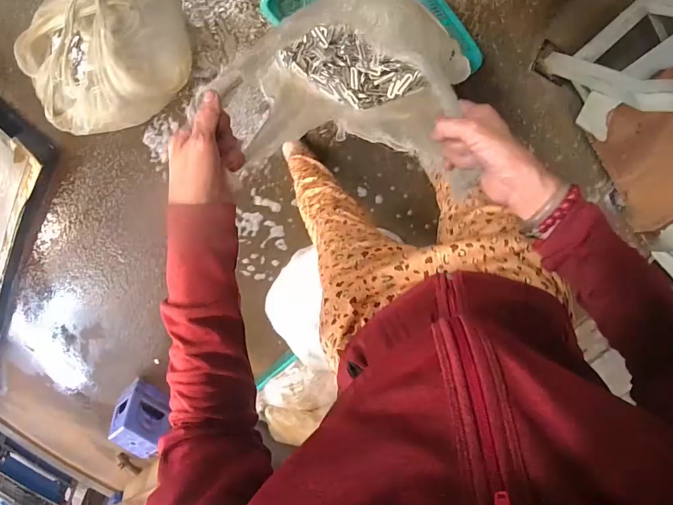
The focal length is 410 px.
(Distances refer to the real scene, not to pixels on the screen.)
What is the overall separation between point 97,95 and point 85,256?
0.695 m

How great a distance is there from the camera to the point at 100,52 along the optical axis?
84.4 cm

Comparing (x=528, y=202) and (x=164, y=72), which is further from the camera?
(x=164, y=72)

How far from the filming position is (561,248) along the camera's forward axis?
300 mm

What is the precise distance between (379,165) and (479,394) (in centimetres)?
104.8

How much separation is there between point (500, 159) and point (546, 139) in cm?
102.0

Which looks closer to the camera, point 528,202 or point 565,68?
point 528,202

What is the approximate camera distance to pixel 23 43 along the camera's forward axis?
0.824 metres

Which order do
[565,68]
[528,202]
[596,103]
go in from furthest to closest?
[565,68] > [596,103] > [528,202]

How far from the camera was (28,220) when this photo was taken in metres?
1.305

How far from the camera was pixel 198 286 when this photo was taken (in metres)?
0.313

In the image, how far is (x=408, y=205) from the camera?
126.6cm

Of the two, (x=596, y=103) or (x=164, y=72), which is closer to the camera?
(x=596, y=103)

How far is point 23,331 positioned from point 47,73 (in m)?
1.472

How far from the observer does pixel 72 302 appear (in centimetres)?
148.3

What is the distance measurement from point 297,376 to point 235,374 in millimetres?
1142

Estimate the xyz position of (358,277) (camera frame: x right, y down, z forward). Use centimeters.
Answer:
(3.1, 3.5, 58.5)

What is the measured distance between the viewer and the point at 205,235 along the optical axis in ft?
1.018

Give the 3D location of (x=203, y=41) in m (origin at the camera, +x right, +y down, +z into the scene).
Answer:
(-0.374, -0.602, 1.005)

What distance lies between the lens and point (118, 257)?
1.370 meters

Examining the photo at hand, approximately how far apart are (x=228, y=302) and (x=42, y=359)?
6.987 feet

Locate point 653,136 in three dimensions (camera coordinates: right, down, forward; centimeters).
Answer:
(88.7, -32.8, 84.8)

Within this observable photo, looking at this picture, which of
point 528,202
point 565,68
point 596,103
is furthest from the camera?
point 565,68
